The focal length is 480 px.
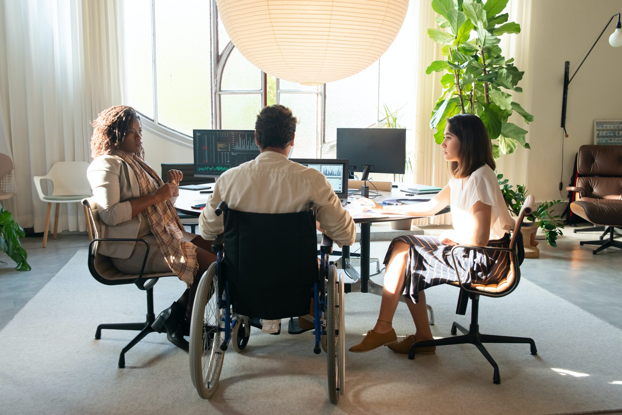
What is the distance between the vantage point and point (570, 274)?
143 inches

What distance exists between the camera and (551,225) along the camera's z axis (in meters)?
4.16

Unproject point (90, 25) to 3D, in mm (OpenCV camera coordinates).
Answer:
(-2108, -1738, 4574)

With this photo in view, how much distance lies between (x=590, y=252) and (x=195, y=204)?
360cm

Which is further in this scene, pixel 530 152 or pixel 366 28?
pixel 530 152

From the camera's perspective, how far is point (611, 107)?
542 centimetres

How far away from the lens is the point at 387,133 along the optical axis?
3.23 meters

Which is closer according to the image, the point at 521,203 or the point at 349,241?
the point at 349,241

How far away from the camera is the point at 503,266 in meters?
2.10

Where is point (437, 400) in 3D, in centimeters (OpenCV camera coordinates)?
(51, 77, 192)

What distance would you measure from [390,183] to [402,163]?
27 cm

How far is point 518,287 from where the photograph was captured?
3.32 m

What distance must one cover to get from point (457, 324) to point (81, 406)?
1789mm

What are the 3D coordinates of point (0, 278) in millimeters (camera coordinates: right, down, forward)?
(-2254, 512, 3469)

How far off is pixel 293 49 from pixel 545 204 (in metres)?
3.15

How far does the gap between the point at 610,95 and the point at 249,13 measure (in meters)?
4.96

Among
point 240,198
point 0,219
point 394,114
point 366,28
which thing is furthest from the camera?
point 394,114

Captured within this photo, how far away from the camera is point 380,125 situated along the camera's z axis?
211 inches

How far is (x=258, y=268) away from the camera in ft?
5.82

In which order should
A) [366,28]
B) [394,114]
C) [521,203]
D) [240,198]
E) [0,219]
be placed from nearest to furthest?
[240,198] → [366,28] → [0,219] → [521,203] → [394,114]

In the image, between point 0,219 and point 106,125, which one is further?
point 0,219

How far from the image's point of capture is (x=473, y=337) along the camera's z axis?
7.42ft

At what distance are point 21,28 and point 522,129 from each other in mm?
4663
